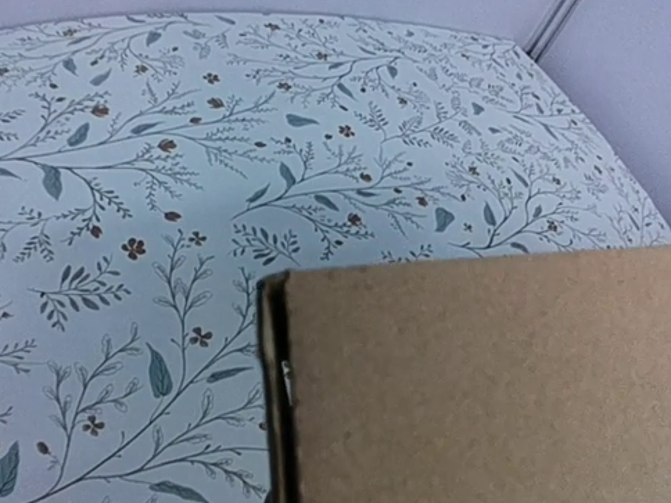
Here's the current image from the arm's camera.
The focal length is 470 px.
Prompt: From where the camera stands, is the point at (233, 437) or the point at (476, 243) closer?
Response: I'd say the point at (233, 437).

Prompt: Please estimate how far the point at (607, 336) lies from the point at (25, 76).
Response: Best guess: 48.1 centimetres.

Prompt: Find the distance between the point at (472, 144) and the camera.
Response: It's 51.1 centimetres away.

